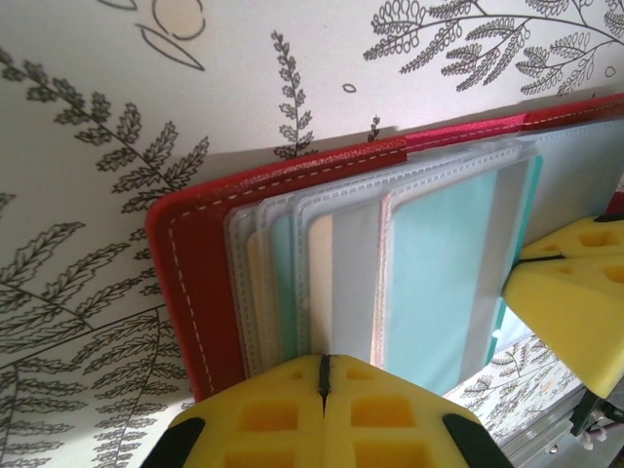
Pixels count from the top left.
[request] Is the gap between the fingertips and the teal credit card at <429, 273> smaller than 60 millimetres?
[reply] Yes.
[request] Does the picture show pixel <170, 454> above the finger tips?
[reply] No.
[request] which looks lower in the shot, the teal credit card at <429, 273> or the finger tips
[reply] The finger tips.
